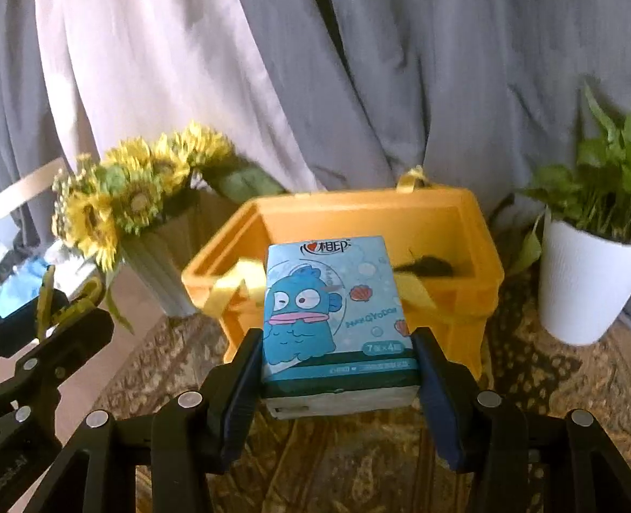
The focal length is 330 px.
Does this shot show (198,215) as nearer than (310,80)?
No

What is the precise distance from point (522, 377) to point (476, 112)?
30.1cm

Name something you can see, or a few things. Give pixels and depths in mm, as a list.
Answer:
- blue tissue pack (333, 308): 117 mm
- green plant (597, 265): 234 mm
- patterned rug (360, 470): 256 mm

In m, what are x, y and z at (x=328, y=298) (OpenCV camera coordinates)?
(0.005, 0.015, 0.120)

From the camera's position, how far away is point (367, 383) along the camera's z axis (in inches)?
3.80

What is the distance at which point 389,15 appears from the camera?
1.036 feet

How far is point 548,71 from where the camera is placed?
28.0cm

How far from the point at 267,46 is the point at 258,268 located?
35.3 centimetres

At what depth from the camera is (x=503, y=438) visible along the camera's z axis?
5.8 cm

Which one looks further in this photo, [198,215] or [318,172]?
[318,172]

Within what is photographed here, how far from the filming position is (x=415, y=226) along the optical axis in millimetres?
402

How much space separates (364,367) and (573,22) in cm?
40.3

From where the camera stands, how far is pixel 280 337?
111mm

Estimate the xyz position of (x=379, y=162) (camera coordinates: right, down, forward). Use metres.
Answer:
(0.086, -0.128, 0.432)

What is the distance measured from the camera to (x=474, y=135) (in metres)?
0.337

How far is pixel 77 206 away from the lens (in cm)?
32.0

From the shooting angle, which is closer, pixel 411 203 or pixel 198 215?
pixel 411 203

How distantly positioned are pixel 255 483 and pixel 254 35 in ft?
1.918
